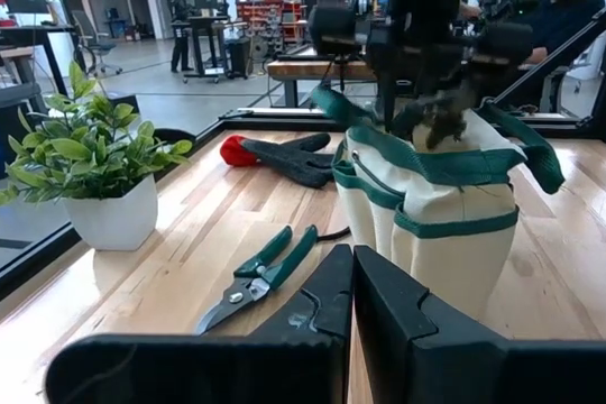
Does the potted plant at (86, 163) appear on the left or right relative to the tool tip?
Left, that's it.
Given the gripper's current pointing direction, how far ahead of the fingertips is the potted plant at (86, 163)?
Approximately 0.212 m.
